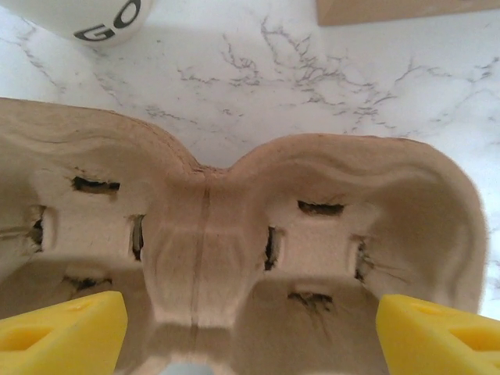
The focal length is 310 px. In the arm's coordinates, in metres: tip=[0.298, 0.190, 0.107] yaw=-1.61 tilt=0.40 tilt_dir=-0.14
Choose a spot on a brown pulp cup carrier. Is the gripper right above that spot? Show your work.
Brown pulp cup carrier: pixel (251, 267)
Where the gripper would land: (249, 281)
Offset right in the image ~ 0.001 m
Offset up in the image ~ 0.005 m
Image right, in the arm's axes = (cos(yaw), sin(yaw)) = (cos(-1.61), sin(-1.61)) = (-0.039, -0.999)
Image up, in the arm's axes = (-sin(yaw), cos(yaw)) = (0.999, -0.039)
Move = offset right * image right + offset up * image up = 0.001 * (-0.039, -0.999) + 0.005 * (0.999, -0.039) = (0.005, -0.001) m
New position = tip + move = (0.298, 0.190) + (0.005, -0.001) = (0.303, 0.189) m
Distance to move = sqrt(0.005**2 + (-0.001)**2) = 0.005 m
Lined up (within 0.02 m)? 0.005 < 0.02, so yes
